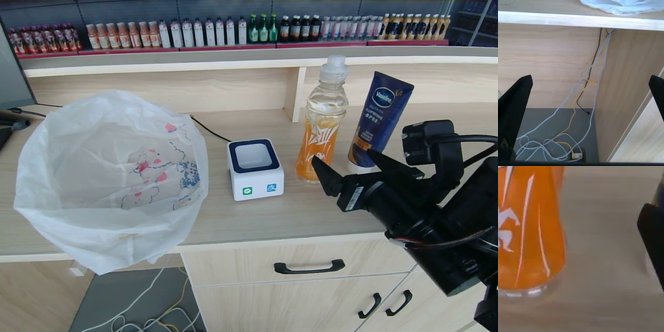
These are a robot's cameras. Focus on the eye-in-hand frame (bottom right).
What's the range from the camera to the surface at 626,298? Answer in centimetres. Return JSON.
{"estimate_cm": 24.8}
Tell me if the orange drink bottle at 509,177 is beyond 36 cm from the camera. Return JSON.
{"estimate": false}
distance from the surface at 605,180 to the orange drink bottle at 509,177? Answer in centimetres. Return JSON.
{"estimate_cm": 20.1}
